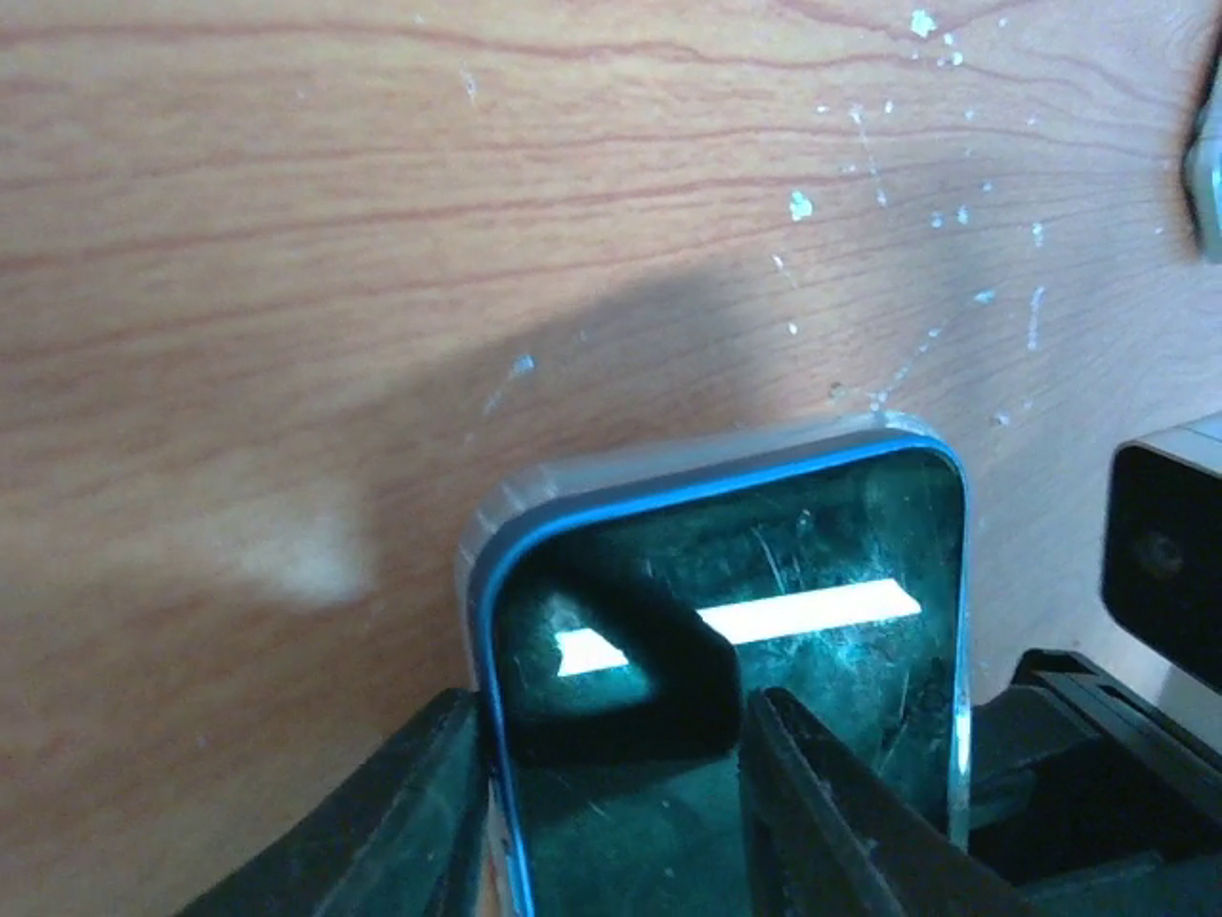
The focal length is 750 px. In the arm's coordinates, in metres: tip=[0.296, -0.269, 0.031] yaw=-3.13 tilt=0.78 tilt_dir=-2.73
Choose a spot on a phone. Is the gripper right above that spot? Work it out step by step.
Phone: at (646, 583)
Spot straight below the gripper: (615, 734)
Error right in the image ≈ 0.002 m
Error up in the image ≈ 0.021 m
Image right, in the arm's axes = (cos(yaw), sin(yaw)) = (cos(-3.13), sin(-3.13)) = (-1.000, -0.012)
Image up, in the arm's axes = (-sin(yaw), cos(yaw)) = (0.012, -1.000)
Move = error right · image right + error up · image up = 0.002 · (-1.000, -0.012) + 0.021 · (0.012, -1.000) = (-0.002, -0.021) m
Target = tip + move = (0.296, -0.269) + (-0.002, -0.021) = (0.294, -0.290) m
Distance to move = √((-0.002)² + (-0.021)²) = 0.021 m
Lined up (within 0.02 m)? 0.021 ≥ 0.02, so no
